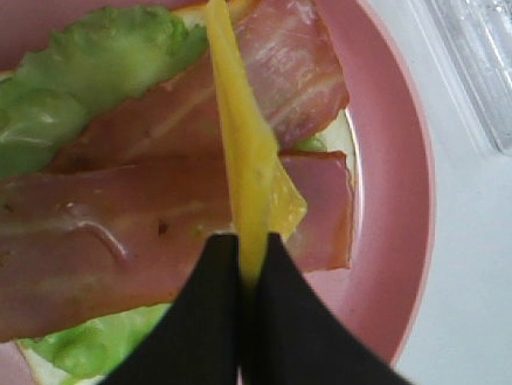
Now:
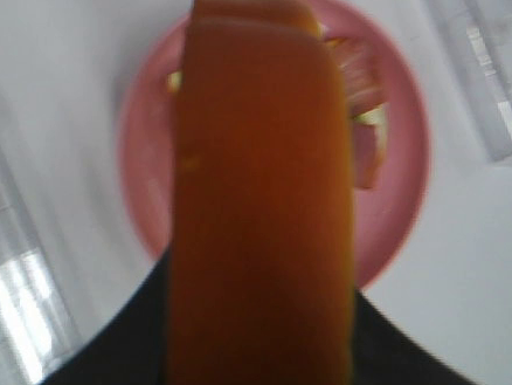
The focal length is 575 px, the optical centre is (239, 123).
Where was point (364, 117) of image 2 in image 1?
[320, 140]
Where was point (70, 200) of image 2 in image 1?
out of view
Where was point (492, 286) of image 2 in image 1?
[502, 330]
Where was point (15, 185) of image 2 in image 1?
out of view
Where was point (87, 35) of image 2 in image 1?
out of view
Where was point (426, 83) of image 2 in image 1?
[395, 43]
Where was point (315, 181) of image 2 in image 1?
moved
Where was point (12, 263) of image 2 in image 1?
out of view
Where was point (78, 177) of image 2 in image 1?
out of view
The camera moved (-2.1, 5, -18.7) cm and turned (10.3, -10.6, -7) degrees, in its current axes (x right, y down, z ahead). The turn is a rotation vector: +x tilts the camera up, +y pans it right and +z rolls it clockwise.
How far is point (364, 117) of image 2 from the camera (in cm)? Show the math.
Match in image 1: (320, 140)
Lens distortion: small
With the camera's turn undone = (320, 140) rotated by (-10.3, 10.6, 7) degrees = (427, 266)
Parallax in y = 266 - 117 = 149 px
Pixels from centre = 266 - 123 = 143 px
Depth = (focal length * move down - pixels from centre * move ahead) / parallax = (575 * 5 - 143 * (-18.7)) / 149 = (2875 - (-2674.1)) / 149 = 5549.1 / 149 = 37.2 cm
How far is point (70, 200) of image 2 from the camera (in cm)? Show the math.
Match in image 1: out of view, so can't triangulate
Depth by eye ≈ 35.7 cm
